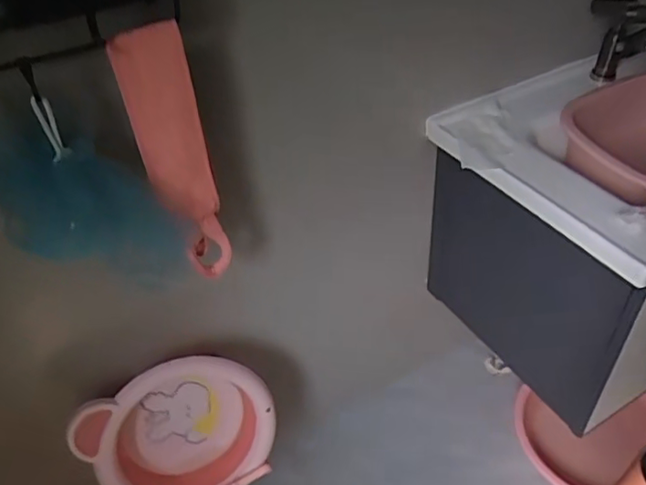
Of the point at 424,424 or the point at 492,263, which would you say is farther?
the point at 424,424

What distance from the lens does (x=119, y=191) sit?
719 mm

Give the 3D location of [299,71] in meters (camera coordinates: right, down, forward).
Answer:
(-0.047, -0.346, 1.173)

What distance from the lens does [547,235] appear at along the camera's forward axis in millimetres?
960

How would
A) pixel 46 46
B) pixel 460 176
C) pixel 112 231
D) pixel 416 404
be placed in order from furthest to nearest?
pixel 416 404 > pixel 460 176 > pixel 112 231 > pixel 46 46

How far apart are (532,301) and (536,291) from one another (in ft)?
0.086

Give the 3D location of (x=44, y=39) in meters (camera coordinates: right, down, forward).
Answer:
(-0.287, -0.209, 0.601)

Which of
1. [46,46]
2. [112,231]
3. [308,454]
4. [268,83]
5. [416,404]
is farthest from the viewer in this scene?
[416,404]

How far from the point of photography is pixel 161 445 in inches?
43.33

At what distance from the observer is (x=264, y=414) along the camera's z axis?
1086 mm

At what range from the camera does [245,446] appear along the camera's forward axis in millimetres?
1136

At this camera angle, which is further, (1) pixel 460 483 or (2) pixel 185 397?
(1) pixel 460 483

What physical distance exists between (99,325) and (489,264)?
792 millimetres

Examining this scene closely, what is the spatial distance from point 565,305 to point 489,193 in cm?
23.3

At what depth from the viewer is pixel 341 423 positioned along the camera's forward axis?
1445 millimetres

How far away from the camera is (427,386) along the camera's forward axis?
154.8 centimetres

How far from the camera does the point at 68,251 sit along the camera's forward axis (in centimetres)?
75.6

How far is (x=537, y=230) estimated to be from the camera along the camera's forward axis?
0.973 meters

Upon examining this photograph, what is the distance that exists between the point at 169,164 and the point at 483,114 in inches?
25.66

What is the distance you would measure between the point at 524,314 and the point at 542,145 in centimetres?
31.5

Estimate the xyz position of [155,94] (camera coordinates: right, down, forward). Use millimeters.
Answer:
(-190, -168, 659)

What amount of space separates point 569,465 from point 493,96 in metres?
0.828

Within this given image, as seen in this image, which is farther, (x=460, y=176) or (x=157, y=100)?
(x=460, y=176)
